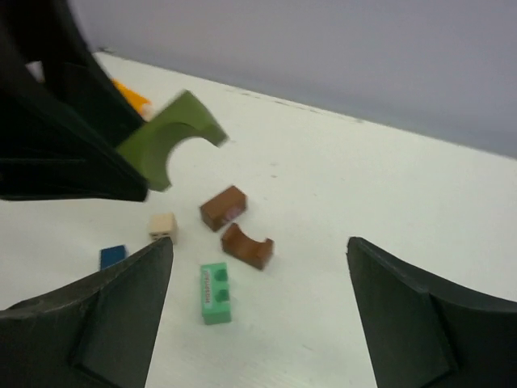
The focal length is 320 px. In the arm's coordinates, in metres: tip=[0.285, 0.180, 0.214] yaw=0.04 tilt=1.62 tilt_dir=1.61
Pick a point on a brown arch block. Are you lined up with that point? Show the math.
Brown arch block: at (255, 254)
Going straight down, the gripper lands at: (261, 369)
Offset right in the image: about -0.007 m
Offset up in the image: about 0.121 m
Image right, in the arm's axes = (cos(yaw), sin(yaw)) = (cos(0.04), sin(0.04)) = (0.999, 0.040)
Image up, in the arm's axes = (-sin(yaw), cos(yaw)) = (-0.040, 0.999)
Move = offset right * image right + offset up * image up = -0.007 * (0.999, 0.040) + 0.121 * (-0.040, 0.999) = (-0.012, 0.121) m
Target = tip + move = (0.285, 0.180) + (-0.012, 0.121) = (0.273, 0.301) m
Length of the move = sqrt((-0.012)^2 + 0.121^2) = 0.122 m
Lined up (within 0.02 m)? 0.122 >= 0.02, so no
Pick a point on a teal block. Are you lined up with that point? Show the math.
Teal block: at (216, 310)
Going straight down, the gripper lands at: (261, 369)
Offset right in the image: about -0.047 m
Offset up in the image: about 0.048 m
Image right, in the arm's axes = (cos(yaw), sin(yaw)) = (cos(0.04), sin(0.04)) = (0.999, 0.040)
Image up, in the arm's axes = (-sin(yaw), cos(yaw)) = (-0.040, 0.999)
Move = offset right * image right + offset up * image up = -0.047 * (0.999, 0.040) + 0.048 * (-0.040, 0.999) = (-0.049, 0.046) m
Target = tip + move = (0.285, 0.180) + (-0.049, 0.046) = (0.236, 0.226) m
Length of the move = sqrt((-0.049)^2 + 0.046^2) = 0.067 m
Lined up (within 0.02 m)? 0.067 >= 0.02, so no
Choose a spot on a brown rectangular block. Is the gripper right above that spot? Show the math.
Brown rectangular block: at (227, 205)
Going straight down, the gripper lands at: (261, 369)
Offset right in the image: about -0.045 m
Offset up in the image: about 0.190 m
Image right, in the arm's axes = (cos(yaw), sin(yaw)) = (cos(0.04), sin(0.04)) = (0.999, 0.040)
Image up, in the arm's axes = (-sin(yaw), cos(yaw)) = (-0.040, 0.999)
Move = offset right * image right + offset up * image up = -0.045 * (0.999, 0.040) + 0.190 * (-0.040, 0.999) = (-0.053, 0.188) m
Target = tip + move = (0.285, 0.180) + (-0.053, 0.188) = (0.232, 0.368) m
Length of the move = sqrt((-0.053)^2 + 0.188^2) = 0.195 m
Lined up (within 0.02 m)? 0.195 >= 0.02, so no
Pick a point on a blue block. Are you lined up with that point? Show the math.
Blue block: at (111, 255)
Going straight down, the gripper lands at: (261, 369)
Offset right in the image: about -0.185 m
Offset up in the image: about 0.125 m
Image right, in the arm's axes = (cos(yaw), sin(yaw)) = (cos(0.04), sin(0.04)) = (0.999, 0.040)
Image up, in the arm's axes = (-sin(yaw), cos(yaw)) = (-0.040, 0.999)
Move = offset right * image right + offset up * image up = -0.185 * (0.999, 0.040) + 0.125 * (-0.040, 0.999) = (-0.190, 0.117) m
Target = tip + move = (0.285, 0.180) + (-0.190, 0.117) = (0.095, 0.297) m
Length of the move = sqrt((-0.190)^2 + 0.117^2) = 0.223 m
Lined up (within 0.02 m)? 0.223 >= 0.02, so no
